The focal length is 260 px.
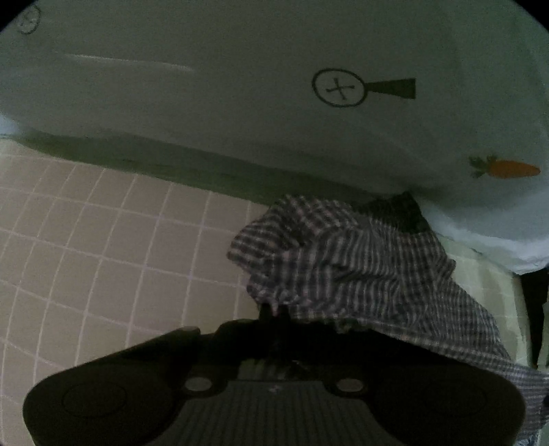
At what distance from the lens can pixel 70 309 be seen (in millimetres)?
132

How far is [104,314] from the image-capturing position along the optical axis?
0.141m

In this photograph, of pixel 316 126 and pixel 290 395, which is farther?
pixel 316 126

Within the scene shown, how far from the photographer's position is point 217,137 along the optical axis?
17.5 cm

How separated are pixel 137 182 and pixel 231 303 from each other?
135 mm

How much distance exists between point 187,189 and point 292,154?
96mm

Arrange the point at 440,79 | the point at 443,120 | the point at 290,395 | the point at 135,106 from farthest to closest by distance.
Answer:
the point at 135,106, the point at 443,120, the point at 440,79, the point at 290,395

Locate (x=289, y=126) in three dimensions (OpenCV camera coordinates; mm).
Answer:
(10, -75, 157)

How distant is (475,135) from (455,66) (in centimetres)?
6.1

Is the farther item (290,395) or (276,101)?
(276,101)

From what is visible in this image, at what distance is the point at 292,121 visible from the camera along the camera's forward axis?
152 mm

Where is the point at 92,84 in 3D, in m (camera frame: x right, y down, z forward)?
(-0.128, -0.109, 0.118)

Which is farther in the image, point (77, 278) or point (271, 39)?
point (77, 278)

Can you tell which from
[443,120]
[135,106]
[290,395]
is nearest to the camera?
[290,395]

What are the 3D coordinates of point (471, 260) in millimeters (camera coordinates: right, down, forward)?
(307, 32, 312)

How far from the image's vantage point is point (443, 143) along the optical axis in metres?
0.139

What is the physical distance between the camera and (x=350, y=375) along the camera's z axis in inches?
2.42

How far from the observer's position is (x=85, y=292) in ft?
0.467

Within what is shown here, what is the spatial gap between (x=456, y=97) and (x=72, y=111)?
0.913 feet

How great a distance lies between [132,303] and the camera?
153 mm

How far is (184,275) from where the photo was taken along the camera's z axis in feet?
0.576

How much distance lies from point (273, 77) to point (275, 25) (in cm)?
3.4

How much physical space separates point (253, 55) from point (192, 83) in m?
0.044
